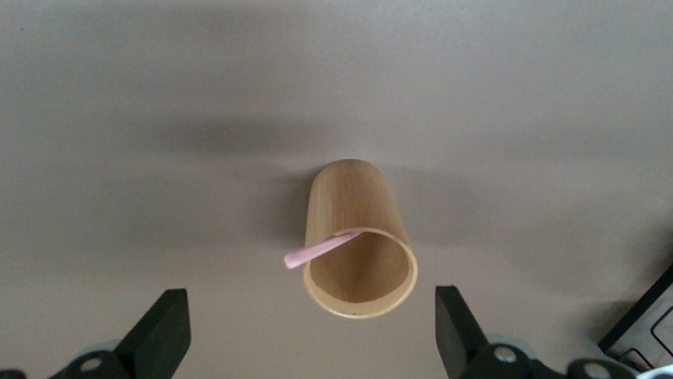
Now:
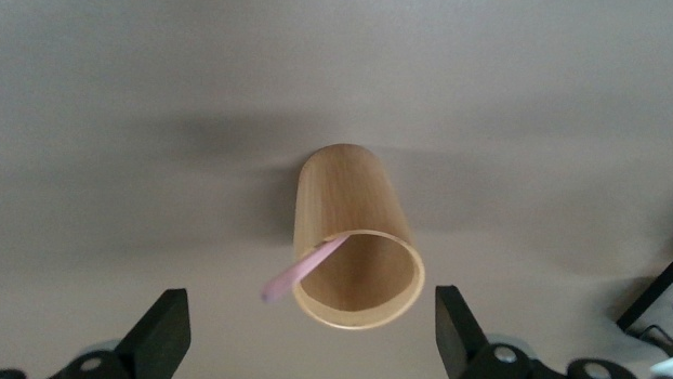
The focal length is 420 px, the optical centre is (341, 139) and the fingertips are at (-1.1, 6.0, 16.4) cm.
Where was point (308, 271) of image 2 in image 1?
[318, 255]
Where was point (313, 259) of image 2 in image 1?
[324, 246]
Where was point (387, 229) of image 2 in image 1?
[388, 229]
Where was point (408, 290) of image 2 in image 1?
[404, 285]
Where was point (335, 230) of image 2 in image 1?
[343, 226]
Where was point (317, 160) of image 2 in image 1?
[328, 171]
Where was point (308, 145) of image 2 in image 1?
[321, 159]
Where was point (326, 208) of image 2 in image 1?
[335, 209]
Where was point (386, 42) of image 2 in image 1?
[395, 73]
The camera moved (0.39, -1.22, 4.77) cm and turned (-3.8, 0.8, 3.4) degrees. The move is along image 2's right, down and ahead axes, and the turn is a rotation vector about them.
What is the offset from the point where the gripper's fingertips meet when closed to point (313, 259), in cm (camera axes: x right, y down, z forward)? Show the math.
In image 1: (324, 246)
Lens distortion: small
Without the rotation = (324, 246) rotated by (3.8, -0.8, -3.4) degrees = (324, 218)
Parallax in y = 218 − 259 = -41 px
Pixels from centre = 218 − 139 = 79 px
Depth = (focal length × move down − pixels from centre × move ahead) ÷ parallax = (420 × (-1.22) − 79 × 4.77) ÷ (-41) = (-512.4 − 376.83) ÷ (-41) = -889.23 ÷ (-41) = 21.7 cm
Right of the camera = (x − centre x) × depth ÷ focal length = (313 − 341) × 21.7 ÷ 420 = -1.4 cm
Down from the camera = (y − centre y) × depth ÷ focal length = (259 − 139) × 21.7 ÷ 420 = 6.2 cm
From the fingertips = (right, down, depth) − fingertips = (-1.4, 6.2, 21.7) − (-1.1, 6.0, 16.4) = (-0.3, 0.2, 5.3) cm
Between the fingers? no
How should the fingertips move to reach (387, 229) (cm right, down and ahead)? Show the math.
In image 1: (388, 229)
Lens distortion: small
Without the rotation = (388, 229) rotated by (3.8, -0.8, -3.4) degrees = (386, 197)
Parallax in y = 197 − 229 = -32 px
Pixels from centre = 197 − 139 = 58 px
Depth = (focal length × move down − pixels from centre × move ahead) ÷ parallax = (420 × (-1.22) − 58 × 4.77) ÷ (-32) = (-512.4 − 276.66) ÷ (-32) = -789.06 ÷ (-32) = 24.7 cm
Right of the camera = (x − centre x) × depth ÷ focal length = (387 − 341) × 24.7 ÷ 420 = 2.7 cm
Down from the camera = (y − centre y) × depth ÷ focal length = (229 − 139) × 24.7 ÷ 420 = 5.3 cm
From the fingertips = (right, down, depth) − fingertips = (2.7, 5.3, 24.7) − (-1.1, 6.0, 16.4) = (3.8, -0.7, 8.3) cm
Between the fingers? no
